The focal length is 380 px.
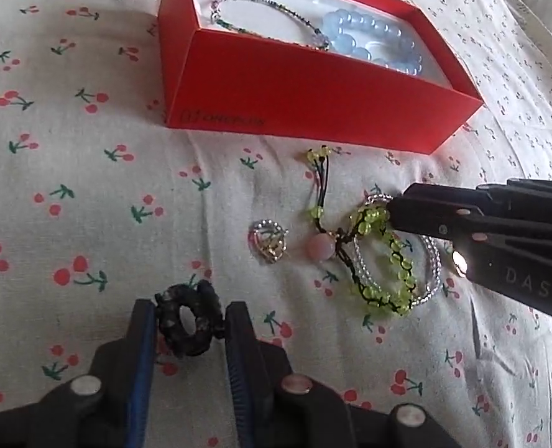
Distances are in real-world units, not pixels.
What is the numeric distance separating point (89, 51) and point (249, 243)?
123 millimetres

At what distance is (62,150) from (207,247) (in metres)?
0.07

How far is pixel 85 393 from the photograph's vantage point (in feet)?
0.22

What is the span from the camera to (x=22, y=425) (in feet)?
0.19

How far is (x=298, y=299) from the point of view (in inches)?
6.06

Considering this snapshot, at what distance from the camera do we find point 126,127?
0.15 meters

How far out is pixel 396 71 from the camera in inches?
6.46

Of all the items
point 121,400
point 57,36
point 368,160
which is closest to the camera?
point 121,400

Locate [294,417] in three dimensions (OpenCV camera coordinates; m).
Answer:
(0.006, 0.041, 0.075)

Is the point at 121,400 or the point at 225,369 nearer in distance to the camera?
the point at 121,400

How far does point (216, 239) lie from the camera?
0.15 metres

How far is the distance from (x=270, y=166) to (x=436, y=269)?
107mm

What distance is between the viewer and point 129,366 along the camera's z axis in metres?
0.08

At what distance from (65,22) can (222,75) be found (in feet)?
0.34

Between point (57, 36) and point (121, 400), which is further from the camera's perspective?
point (57, 36)

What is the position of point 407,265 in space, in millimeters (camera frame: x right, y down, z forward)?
(68, 21, 187)

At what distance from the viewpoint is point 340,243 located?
17.2 cm

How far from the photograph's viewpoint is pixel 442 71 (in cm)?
22.5

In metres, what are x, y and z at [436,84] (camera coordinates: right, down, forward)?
(0.087, -0.070, 0.178)

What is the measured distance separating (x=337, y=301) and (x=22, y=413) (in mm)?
128

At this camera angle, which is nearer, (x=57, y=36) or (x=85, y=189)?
(x=85, y=189)

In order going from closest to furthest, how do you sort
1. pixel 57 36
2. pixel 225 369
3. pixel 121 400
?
pixel 121 400
pixel 225 369
pixel 57 36

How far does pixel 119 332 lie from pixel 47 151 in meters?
0.08
